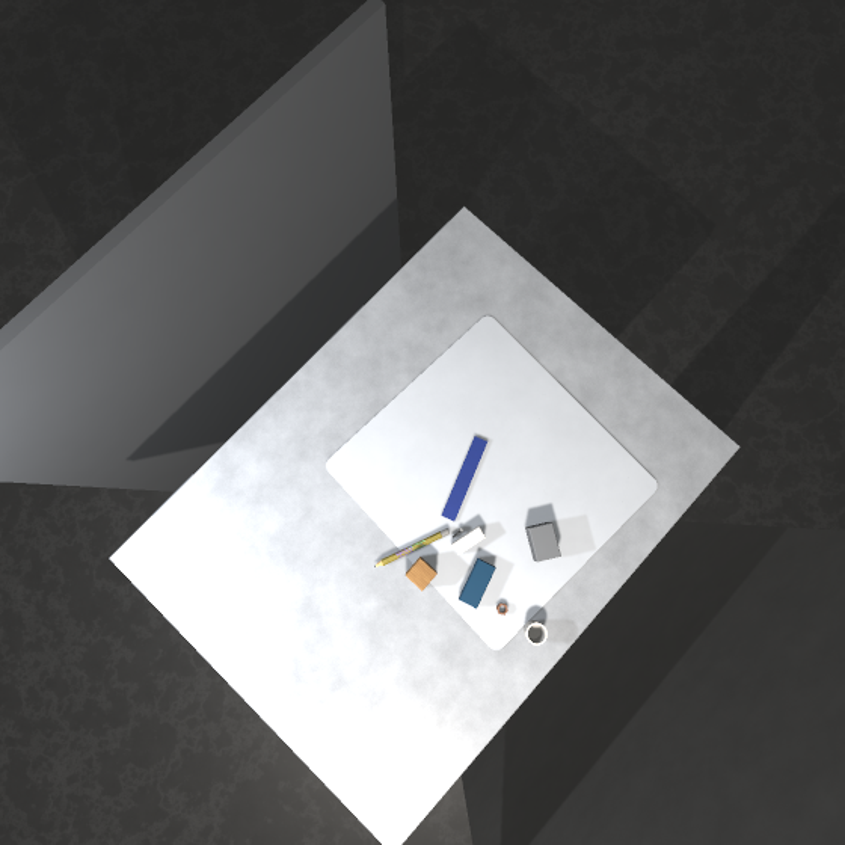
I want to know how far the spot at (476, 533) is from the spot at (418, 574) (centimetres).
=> 11
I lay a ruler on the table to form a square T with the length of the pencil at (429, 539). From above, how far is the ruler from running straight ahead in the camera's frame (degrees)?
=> 25
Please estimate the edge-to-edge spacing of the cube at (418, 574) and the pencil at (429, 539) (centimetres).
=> 1
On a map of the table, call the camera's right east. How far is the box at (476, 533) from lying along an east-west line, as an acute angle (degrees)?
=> 33
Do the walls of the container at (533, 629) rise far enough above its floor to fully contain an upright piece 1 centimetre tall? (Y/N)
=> Y
